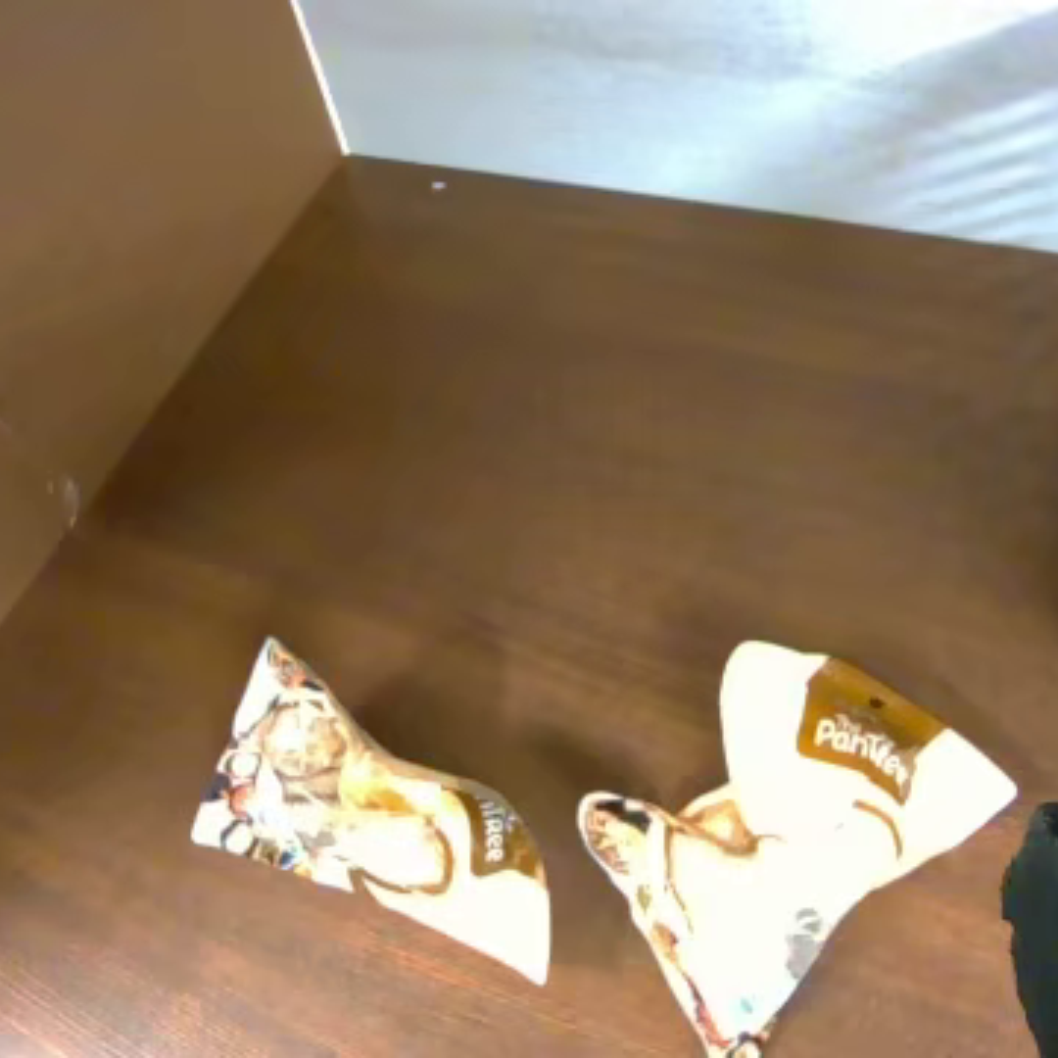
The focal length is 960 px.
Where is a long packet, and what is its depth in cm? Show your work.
Location: (395, 833)
Opposite edges: (230, 739), (542, 868)
Size in the image = sqrt((542 - 230)**2 + (868 - 739)**2) = 338 px
True size ~ 18.3 cm
Distance = focal length * true size / size in the image = 960 * 18.3 / 338 = 52.0 cm
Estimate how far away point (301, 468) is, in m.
0.69
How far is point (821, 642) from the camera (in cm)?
55.3
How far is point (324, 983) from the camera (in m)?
0.49
